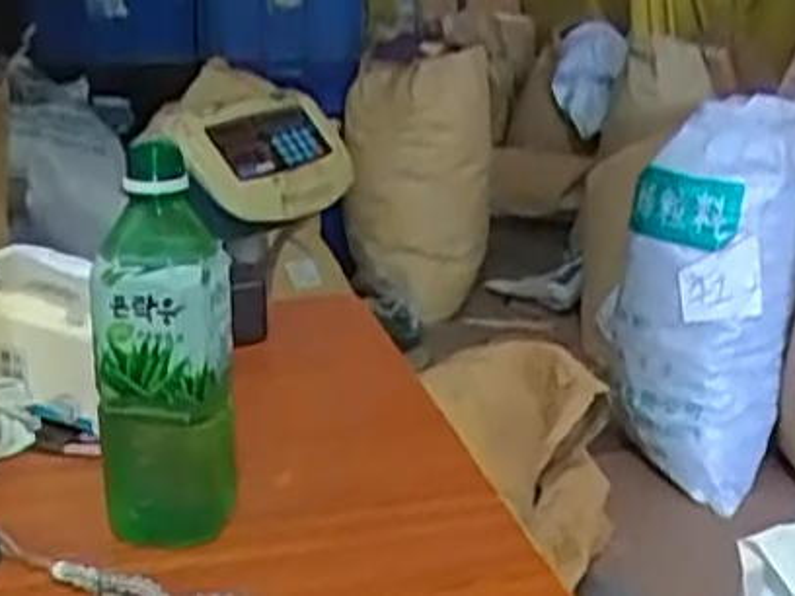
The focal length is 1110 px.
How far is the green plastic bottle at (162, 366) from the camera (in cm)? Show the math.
Edge pixels: (154, 138), (170, 546)
True size ≈ 21.1 cm
Apparent size = √((170 - 154)² + (546 - 138)²) = 408 px
Depth = focal length · true size / apparent size = 1110 · 21.1 / 408 = 57.4 cm
